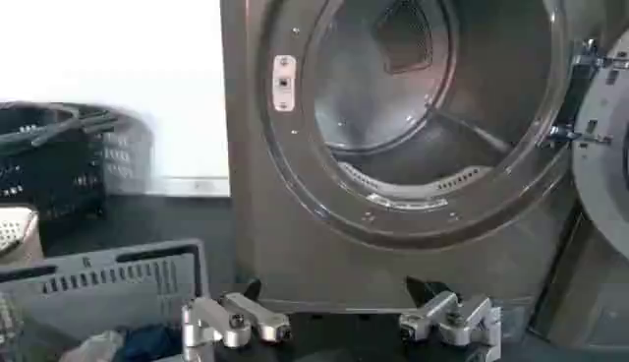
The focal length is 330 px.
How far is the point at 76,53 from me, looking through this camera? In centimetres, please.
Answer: About 55.7 centimetres
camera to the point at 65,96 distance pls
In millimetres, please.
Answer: About 590 millimetres
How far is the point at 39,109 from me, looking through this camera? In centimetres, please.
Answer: About 56.3 centimetres
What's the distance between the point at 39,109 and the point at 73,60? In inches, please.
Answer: About 4.1 inches
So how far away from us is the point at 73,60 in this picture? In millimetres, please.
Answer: About 562 millimetres
